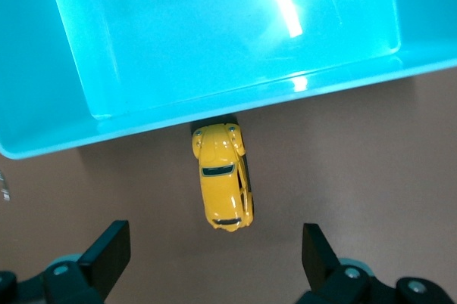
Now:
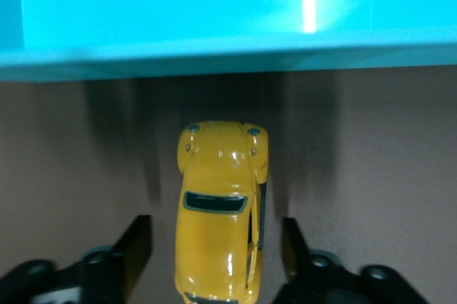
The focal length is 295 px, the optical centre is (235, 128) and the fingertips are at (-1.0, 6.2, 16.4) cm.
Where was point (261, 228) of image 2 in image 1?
[247, 179]
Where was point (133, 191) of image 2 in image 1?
[171, 174]
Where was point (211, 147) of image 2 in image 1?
[210, 141]
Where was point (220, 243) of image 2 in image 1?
[225, 191]
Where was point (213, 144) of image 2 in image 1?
[211, 139]
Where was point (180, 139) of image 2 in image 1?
[192, 140]
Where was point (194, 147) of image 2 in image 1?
[201, 143]
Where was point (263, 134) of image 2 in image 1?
[237, 129]
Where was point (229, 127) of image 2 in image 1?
[218, 128]
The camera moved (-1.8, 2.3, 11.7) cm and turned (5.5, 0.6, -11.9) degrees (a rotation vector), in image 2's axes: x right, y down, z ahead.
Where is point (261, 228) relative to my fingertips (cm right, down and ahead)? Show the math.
Same point in image 1: (247, 179)
Lens distortion: small
Without the rotation = (247, 179) rotated by (-5.5, -0.6, 11.9) degrees = (230, 210)
Disparity in x = 230 - 261 = -31 px
Pixels from centre = 230 - 235 = -5 px
Depth = (focal length · move right - pixels from centre · move ahead) / disparity = (295 · (-1.8) - (-5) · 11.7) / (-31) = (-531 - (-58.5)) / (-31) = -472.5 / (-31) = 15.2 cm
Right of the camera = (x - centre x) · depth / focal length = (261 - 235) · 15.2 / 295 = 1.3 cm
Down from the camera = (y - centre y) · depth / focal length = (228 - 128) · 15.2 / 295 = 5.2 cm
Offset = (right, down, depth) - fingertips = (1.3, 5.2, 15.2) - (-1.0, 6.2, 16.4) = (2.3, -1.0, -1.2) cm
Is that point where the fingertips would close? maybe
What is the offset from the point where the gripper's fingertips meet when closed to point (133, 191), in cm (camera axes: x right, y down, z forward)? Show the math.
Same point in image 1: (171, 174)
Lens distortion: small
Without the rotation = (171, 174) rotated by (-5.5, -0.6, 11.9) degrees = (155, 189)
Disparity in x = 155 - 133 = 22 px
Pixels from centre = 155 - 235 = -80 px
Depth = (focal length · move right - pixels from centre · move ahead) / disparity = (295 · (-1.8) - (-80) · 11.7) / 22 = (-531 - (-936)) / 22 = 405 / 22 = 18.4 cm
Right of the camera = (x - centre x) · depth / focal length = (133 - 235) · 18.4 / 295 = -6.4 cm
Down from the camera = (y - centre y) · depth / focal length = (191 - 128) · 18.4 / 295 = 3.9 cm
Offset = (right, down, depth) - fingertips = (-6.4, 3.9, 18.4) - (-1.0, 6.2, 16.4) = (-5.4, -2.3, 2.0) cm
Is that point where the fingertips would close? no
